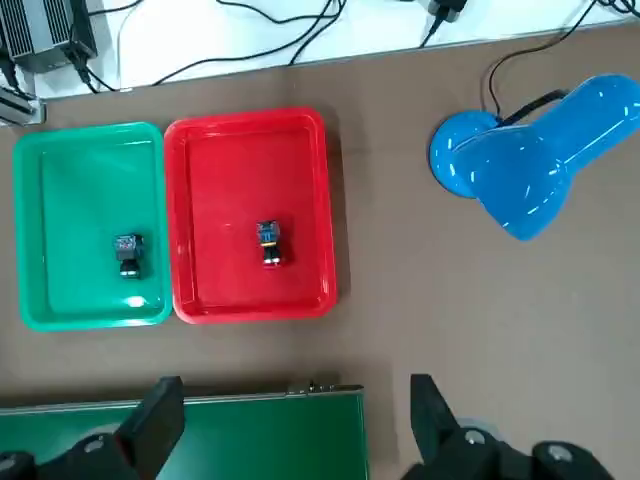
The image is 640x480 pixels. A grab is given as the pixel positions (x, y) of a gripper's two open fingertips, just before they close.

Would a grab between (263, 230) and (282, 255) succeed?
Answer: No

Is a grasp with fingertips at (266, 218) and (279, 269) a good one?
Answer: Yes

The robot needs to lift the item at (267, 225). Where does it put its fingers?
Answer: [[257, 244], [287, 242]]

